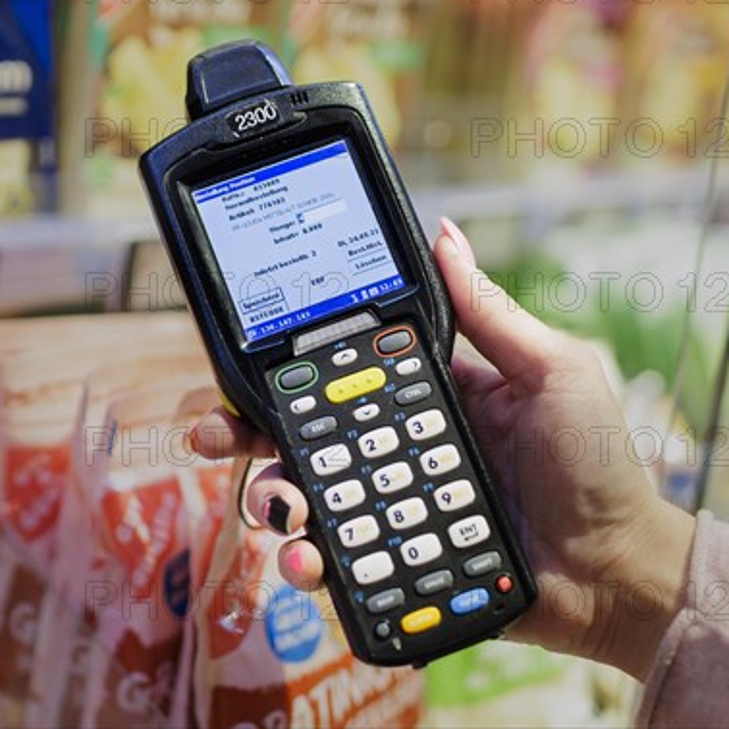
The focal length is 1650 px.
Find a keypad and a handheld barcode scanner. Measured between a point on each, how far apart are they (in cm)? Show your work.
Keypad: at (390, 481), depth ≈ 52.9 cm
Handheld barcode scanner: at (338, 348), depth ≈ 54.6 cm
Gap in the image plane ≈ 4.6 cm
Depth gap = 54.6 - 52.9 = 1.7 cm
Straight-line distance = sqrt(gap in the image plane^2 + depth gap^2) = sqrt(4.6^2 + 1.7^2) = 4.9 cm
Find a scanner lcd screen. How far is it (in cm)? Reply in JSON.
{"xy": [297, 240], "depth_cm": 54.8}
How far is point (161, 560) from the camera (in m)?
0.58
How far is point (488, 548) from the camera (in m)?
0.53
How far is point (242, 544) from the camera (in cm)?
56.9
